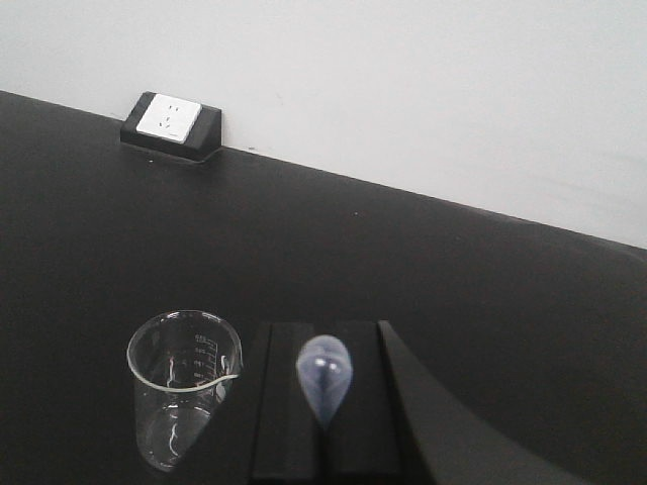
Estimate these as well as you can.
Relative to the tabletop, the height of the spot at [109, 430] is 0.000 metres.
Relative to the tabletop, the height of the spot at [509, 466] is 0.308 metres.
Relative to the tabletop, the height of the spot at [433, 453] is 0.305 metres.
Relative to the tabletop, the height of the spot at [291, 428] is 0.293 metres.
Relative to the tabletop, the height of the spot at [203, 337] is 0.081 metres.
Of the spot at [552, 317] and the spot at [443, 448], the spot at [443, 448] is higher.
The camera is 0.366 metres above the tabletop.
